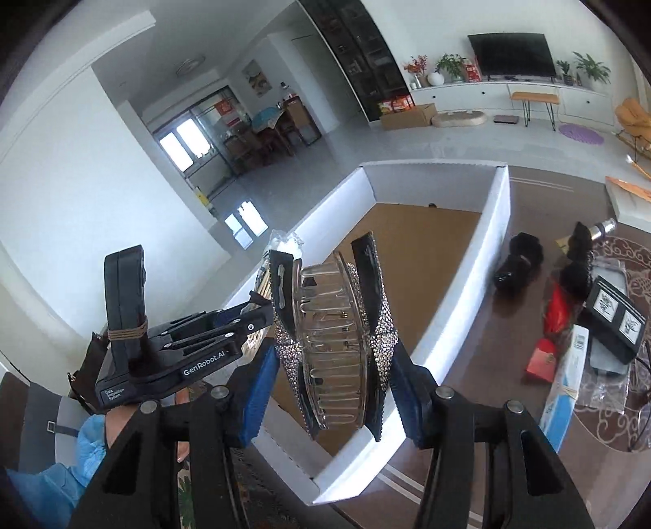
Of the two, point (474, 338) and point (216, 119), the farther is point (216, 119).
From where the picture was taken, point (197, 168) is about 4.22 metres away.
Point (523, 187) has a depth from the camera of 0.36 metres.
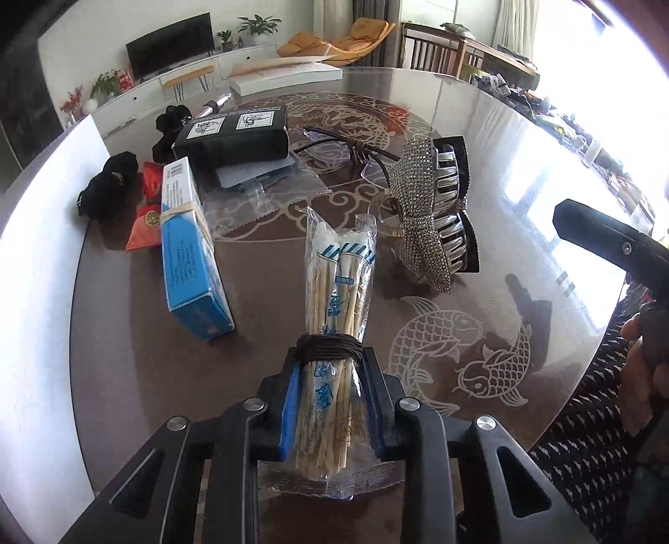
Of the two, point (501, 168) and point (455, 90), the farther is point (455, 90).
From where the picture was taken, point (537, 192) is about 0.23 metres away.
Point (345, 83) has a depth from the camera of 0.38 metres.
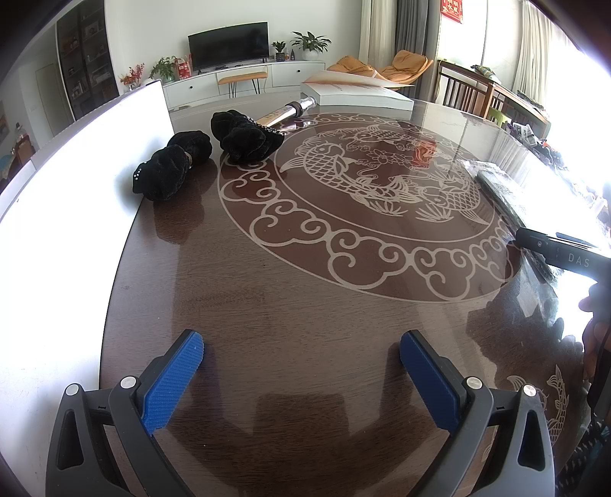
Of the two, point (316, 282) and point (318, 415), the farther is point (316, 282).
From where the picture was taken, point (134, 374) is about 0.10 metres away.
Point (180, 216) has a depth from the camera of 0.17 metres.
